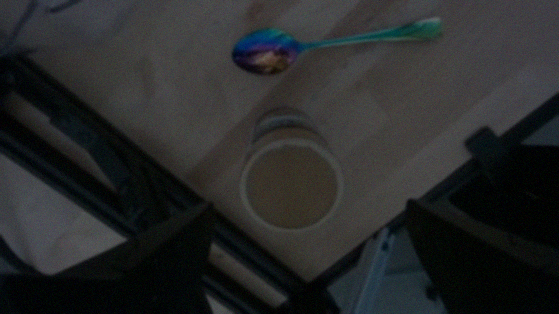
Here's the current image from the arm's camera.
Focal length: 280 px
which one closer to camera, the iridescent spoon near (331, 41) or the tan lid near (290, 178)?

Comparing the iridescent spoon near (331, 41) with the tan lid near (290, 178), the nearer to the camera is the tan lid.

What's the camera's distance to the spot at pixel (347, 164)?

The range from the camera to the spot at pixel (347, 164) is 27.2 cm.

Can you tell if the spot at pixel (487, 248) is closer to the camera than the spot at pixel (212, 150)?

yes

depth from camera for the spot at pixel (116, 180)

The camera is separated from the spot at pixel (116, 180) by 22.6 cm.

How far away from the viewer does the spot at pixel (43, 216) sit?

The z-distance from the camera to the spot at pixel (43, 216) is 28.0 cm.

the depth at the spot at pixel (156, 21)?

The camera is separated from the spot at pixel (156, 21) by 22.3 cm.

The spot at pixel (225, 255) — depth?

In this image, the depth of the spot at pixel (225, 255) is roughly 30.3 cm.

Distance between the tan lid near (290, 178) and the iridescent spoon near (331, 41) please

The segment joining the tan lid near (290, 178) and the iridescent spoon near (331, 41) has a length of 13.2 cm.

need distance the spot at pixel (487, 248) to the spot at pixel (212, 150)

The straight-line distance between the spot at pixel (487, 248) and the spot at pixel (212, 150) is 22.8 cm.

